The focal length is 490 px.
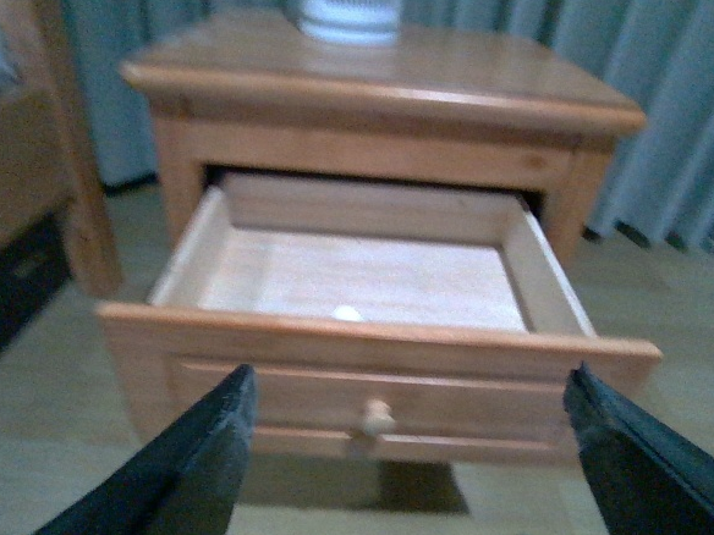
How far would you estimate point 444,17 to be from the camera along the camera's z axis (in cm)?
96.2

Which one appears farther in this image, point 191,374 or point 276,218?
point 276,218

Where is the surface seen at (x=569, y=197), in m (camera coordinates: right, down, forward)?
(0.215, -0.071, 0.490)

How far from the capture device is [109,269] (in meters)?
0.906

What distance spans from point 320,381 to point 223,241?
253mm

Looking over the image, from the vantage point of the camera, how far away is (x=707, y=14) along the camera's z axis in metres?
0.988

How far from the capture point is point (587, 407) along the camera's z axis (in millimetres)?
88

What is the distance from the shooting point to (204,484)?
0.226ft

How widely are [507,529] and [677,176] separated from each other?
3.227ft

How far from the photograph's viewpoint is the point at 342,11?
629mm

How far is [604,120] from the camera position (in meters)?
0.448

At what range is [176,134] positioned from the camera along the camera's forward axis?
1.531ft

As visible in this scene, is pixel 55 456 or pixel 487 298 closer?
pixel 487 298

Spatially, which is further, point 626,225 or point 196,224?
point 626,225

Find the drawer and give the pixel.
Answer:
(378,351)

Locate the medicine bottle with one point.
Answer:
(347, 314)

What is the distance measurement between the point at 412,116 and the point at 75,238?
2.197 ft

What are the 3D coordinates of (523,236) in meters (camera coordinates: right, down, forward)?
(0.169, -0.031, 0.493)

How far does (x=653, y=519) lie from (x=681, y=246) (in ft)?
4.920
